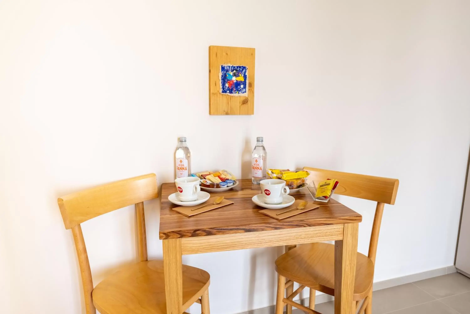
Please report the distance between the lens and the yellow snack wrapper at <294, 174>. Around 165 cm.
how much farther is the glass water bottle at <258, 162> compared to the gold spoon at <298, 207> Around 32 cm.
Can you tell if the plate of snacks at <217, 180> is more than 80 cm away from the camera? Yes.
Of the two, the spot at pixel <250, 98> and the brown paper placemat at <290, 212>, which one is farther back? The spot at pixel <250, 98>.
Guess how far the white saucer at <270, 206> is from the lens. Around 143 cm.
Depth reading at the spot at pixel <368, 54>? Around 200 cm.
Quick one: the spot at pixel <268, 87> nearer the lens than the spot at pixel <64, 93>? No.
